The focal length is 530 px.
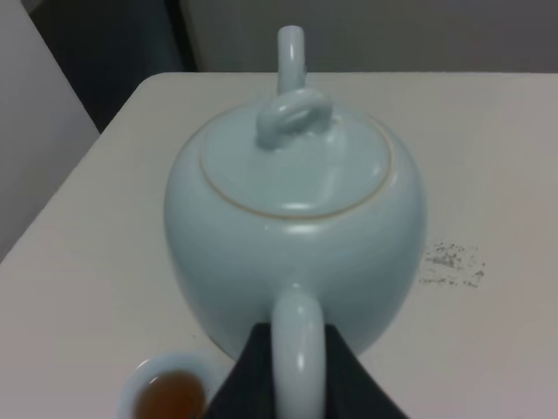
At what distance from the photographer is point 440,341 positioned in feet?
1.14

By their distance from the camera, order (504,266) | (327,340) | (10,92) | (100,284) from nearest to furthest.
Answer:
(327,340) < (504,266) < (100,284) < (10,92)

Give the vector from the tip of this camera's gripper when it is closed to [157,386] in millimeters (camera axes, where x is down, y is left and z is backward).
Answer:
(71, 77, -188)

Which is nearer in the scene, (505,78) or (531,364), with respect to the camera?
(531,364)

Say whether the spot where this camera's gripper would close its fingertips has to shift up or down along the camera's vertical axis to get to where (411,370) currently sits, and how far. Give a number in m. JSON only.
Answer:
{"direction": "down", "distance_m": 0.069}

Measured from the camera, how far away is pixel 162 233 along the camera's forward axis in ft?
1.50

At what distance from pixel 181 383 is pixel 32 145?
18.33 inches

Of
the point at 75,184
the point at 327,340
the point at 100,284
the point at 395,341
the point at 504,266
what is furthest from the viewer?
the point at 75,184

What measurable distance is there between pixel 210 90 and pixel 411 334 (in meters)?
0.39

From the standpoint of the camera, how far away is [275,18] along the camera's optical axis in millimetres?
834

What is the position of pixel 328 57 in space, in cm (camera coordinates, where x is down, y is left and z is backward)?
(-24.7, -7.1, -84.3)

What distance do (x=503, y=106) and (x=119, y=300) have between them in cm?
39.5

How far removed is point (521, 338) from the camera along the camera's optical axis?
1.125ft

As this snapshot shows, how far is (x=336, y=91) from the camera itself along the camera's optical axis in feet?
1.90

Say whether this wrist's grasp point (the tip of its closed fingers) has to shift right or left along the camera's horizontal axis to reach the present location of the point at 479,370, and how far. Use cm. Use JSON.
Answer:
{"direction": "right", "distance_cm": 11.8}

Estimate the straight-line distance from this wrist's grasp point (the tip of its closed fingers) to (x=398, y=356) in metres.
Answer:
0.24

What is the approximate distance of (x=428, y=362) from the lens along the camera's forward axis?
33.9 centimetres

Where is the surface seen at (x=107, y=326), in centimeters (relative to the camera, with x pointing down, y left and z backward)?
(8.3, 12.9, -39.1)

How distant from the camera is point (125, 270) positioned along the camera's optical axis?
43.1 cm

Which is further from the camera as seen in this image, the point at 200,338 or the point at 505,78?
the point at 505,78

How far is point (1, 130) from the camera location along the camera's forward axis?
0.61 meters

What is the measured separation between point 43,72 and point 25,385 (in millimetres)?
439

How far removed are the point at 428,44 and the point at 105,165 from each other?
49.7 centimetres

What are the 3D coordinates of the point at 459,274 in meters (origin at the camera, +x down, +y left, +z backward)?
(0.044, -0.127, -0.385)

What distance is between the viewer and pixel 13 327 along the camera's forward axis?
1.317 ft

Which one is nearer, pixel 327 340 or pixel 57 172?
pixel 327 340

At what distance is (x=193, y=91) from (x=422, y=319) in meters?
0.39
